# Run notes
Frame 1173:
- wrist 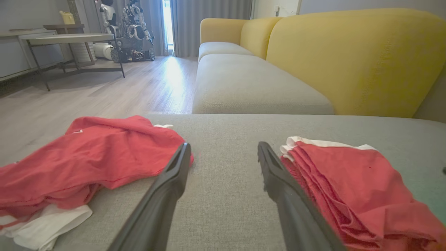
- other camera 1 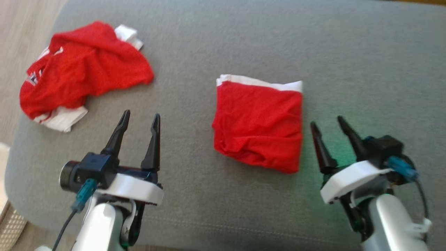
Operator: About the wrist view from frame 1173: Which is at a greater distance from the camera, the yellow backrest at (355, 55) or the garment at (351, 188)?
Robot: It's the yellow backrest.
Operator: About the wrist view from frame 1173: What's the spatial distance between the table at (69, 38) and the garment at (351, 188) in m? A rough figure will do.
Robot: Looks like 2.3 m.
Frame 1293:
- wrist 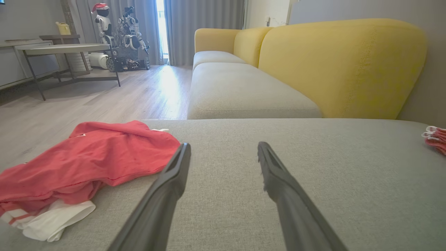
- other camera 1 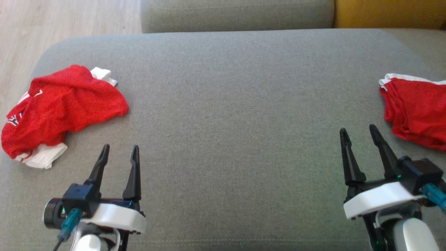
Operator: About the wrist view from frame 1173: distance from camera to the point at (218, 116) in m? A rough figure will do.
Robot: Somewhere near 0.4 m.
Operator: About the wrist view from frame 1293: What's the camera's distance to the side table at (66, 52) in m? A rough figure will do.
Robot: Somewhere near 1.6 m.
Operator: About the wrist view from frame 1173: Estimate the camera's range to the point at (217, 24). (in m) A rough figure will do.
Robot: Roughly 2.5 m from the viewpoint.
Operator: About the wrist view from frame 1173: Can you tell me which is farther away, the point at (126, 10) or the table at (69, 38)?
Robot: The point at (126, 10) is the farther one.
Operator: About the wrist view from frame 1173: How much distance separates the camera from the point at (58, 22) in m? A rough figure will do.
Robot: Roughly 2.3 m from the viewpoint.
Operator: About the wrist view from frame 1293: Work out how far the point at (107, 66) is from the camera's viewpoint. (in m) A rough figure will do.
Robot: Roughly 2.8 m.
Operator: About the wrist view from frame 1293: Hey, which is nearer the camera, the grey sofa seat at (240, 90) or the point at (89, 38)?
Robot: The nearer one is the grey sofa seat at (240, 90).
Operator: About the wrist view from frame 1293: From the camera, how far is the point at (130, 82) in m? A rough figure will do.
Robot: Depth: 2.2 m.
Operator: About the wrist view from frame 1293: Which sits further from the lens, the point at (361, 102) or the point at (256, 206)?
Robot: The point at (361, 102) is the more distant one.
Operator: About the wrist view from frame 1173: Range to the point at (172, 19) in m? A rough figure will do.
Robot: About 3.2 m from the camera.
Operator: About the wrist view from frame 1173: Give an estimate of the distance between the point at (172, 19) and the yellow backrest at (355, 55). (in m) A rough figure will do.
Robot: It's about 3.5 m.
